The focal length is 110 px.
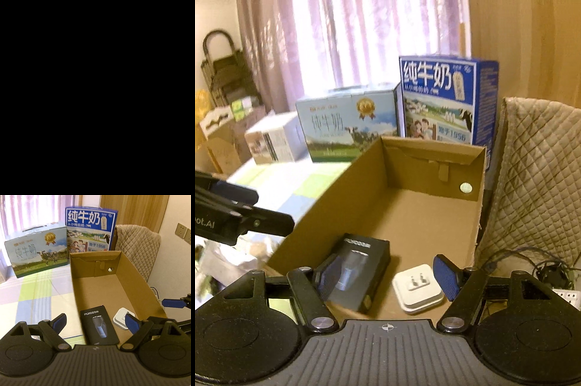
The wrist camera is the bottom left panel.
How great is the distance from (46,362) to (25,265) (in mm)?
502

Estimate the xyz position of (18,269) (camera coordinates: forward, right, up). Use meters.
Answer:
(0.413, -0.360, 0.094)

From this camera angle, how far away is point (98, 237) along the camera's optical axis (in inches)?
17.74

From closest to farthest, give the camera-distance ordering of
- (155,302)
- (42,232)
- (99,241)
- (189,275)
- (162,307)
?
(162,307) → (155,302) → (42,232) → (99,241) → (189,275)

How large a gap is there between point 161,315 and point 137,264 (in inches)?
22.39

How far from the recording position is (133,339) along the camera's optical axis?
0.07 m

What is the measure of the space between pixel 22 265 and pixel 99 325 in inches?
16.48

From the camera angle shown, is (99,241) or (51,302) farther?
(99,241)

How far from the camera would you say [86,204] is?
23.33 inches

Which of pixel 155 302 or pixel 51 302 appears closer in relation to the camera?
pixel 155 302

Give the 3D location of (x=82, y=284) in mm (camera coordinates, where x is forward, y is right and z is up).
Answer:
(458, -55, 26)

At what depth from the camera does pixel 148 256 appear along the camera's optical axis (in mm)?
723

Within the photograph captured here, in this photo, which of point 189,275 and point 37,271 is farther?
point 189,275

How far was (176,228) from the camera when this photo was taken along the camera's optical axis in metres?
0.50

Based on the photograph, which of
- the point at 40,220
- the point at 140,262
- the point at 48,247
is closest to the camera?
the point at 48,247

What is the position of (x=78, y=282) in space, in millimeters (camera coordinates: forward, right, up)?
(463, -74, 35)

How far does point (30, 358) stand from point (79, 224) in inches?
19.71

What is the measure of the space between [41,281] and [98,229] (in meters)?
0.34

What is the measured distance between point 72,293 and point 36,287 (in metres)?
0.17

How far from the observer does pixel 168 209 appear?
1.608 ft

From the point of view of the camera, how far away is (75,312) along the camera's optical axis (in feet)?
1.22

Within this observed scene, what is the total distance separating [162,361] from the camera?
0.04 meters

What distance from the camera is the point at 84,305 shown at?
392 mm
